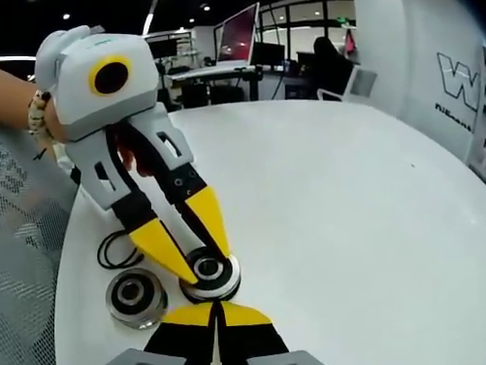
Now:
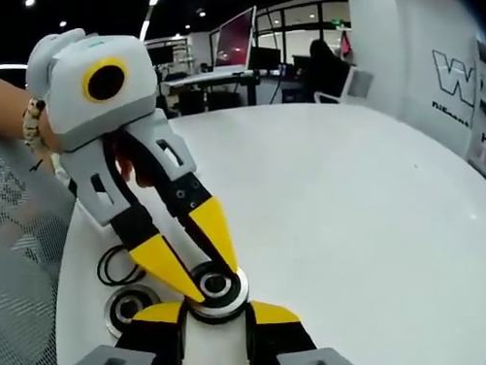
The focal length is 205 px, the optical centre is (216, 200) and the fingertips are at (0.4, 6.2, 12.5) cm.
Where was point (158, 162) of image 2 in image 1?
[158, 153]
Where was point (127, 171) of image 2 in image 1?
[128, 161]
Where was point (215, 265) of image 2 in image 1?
[209, 250]
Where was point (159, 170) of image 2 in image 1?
[159, 160]
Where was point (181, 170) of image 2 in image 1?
[180, 160]
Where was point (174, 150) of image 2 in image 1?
[173, 142]
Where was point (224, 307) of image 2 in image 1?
[215, 289]
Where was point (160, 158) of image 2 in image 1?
[160, 149]
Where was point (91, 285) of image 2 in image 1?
[92, 269]
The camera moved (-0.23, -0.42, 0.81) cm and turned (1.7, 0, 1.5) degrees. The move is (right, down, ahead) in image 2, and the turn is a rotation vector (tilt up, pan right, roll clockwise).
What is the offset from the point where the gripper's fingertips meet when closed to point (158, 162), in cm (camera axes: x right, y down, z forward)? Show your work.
In image 1: (158, 153)
Lens distortion: small
Without the rotation = (158, 153) rotated by (-1.7, 0, -1.5) degrees = (157, 161)
Disparity in x = 157 - 158 = -1 px, too small to triangulate
Estimated depth ~ 13.1 cm
Right of the camera ~ -3.9 cm
Down from the camera ~ -2.5 cm
Offset = (right, down, depth) - fingertips = (-3.9, -2.5, 13.1) - (0.4, 6.2, 12.5) = (-4.3, -8.7, 0.6) cm
Between the fingers? no
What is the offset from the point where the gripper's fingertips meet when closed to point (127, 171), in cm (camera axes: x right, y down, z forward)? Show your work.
In image 1: (128, 161)
Lens distortion: small
Without the rotation = (128, 161) rotated by (-1.7, 0, -1.5) degrees = (128, 170)
Disparity in x = 128 - 127 = 1 px, too small to triangulate
Estimated depth ~ 17.3 cm
Right of the camera ~ -8.1 cm
Down from the camera ~ -2.6 cm
Offset = (right, down, depth) - fingertips = (-8.1, -2.6, 17.3) - (0.4, 6.2, 12.5) = (-8.5, -8.8, 4.8) cm
Between the fingers? no
